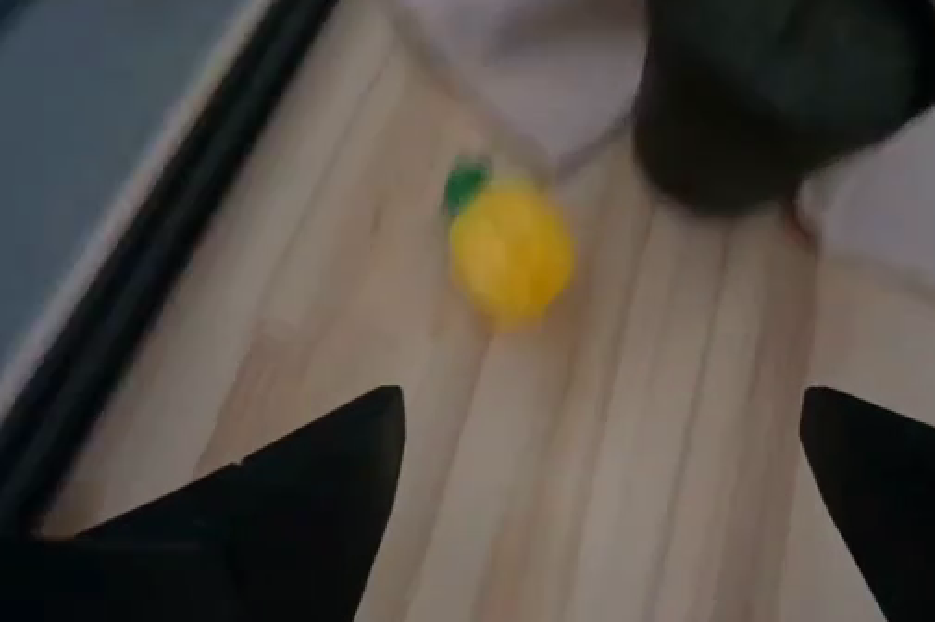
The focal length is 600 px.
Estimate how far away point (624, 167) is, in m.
0.297
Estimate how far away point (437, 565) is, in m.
0.224
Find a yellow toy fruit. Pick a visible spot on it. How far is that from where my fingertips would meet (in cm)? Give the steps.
Where the fingertips would meet: pixel (608, 422), depth ≈ 11.0 cm
Yellow toy fruit: pixel (508, 234), depth ≈ 23.1 cm
Ahead = object depth − fingertip depth = 23.1 − 11.0 = 12.1 cm
Right of the fingertips ≈ -2.7 cm
Down from the fingertips ≈ -5.1 cm
Straight-line distance = √(ahead² + right² + down²) = √(12.1² + (-2.7)² + (-5.1)²) = 13.4 cm
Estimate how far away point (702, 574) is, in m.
0.239
